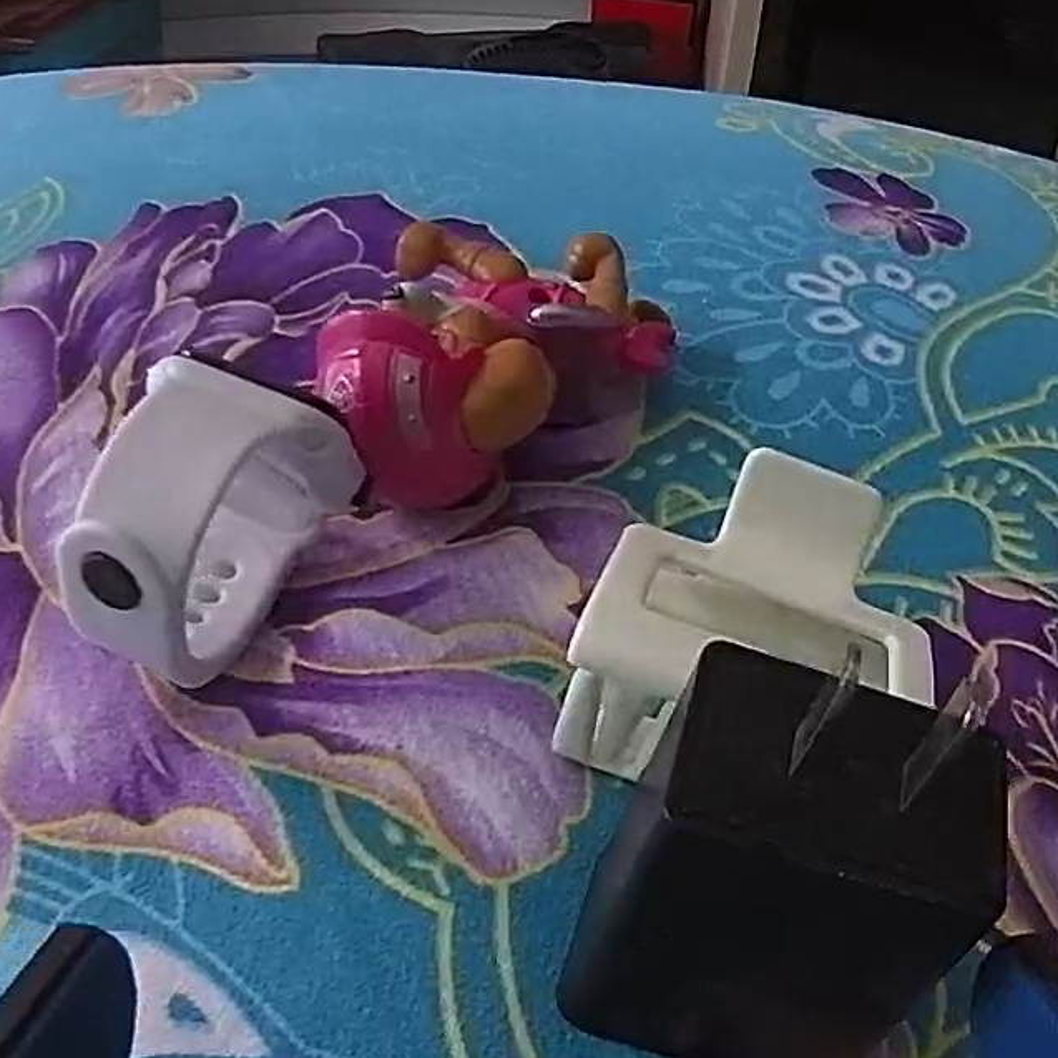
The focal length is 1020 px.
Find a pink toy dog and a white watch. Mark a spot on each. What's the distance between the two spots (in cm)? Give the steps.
Pink toy dog: at (462, 381), depth ~ 17.4 cm
White watch: at (196, 530), depth ~ 12.7 cm
Offset in the image plane ~ 4.4 cm
Depth offset = 17.4 - 12.7 = 4.7 cm
Straight-line distance = sqrt(offset in the image plane**2 + depth offset**2) = sqrt(4.4**2 + 4.7**2) = 6.4 cm
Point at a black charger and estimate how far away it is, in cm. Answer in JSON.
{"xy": [794, 896], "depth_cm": 9.9}
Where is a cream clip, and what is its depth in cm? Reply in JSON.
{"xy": [744, 613], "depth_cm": 14.8}
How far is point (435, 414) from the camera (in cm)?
17.2
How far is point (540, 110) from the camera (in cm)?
30.2
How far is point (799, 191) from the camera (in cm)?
26.8
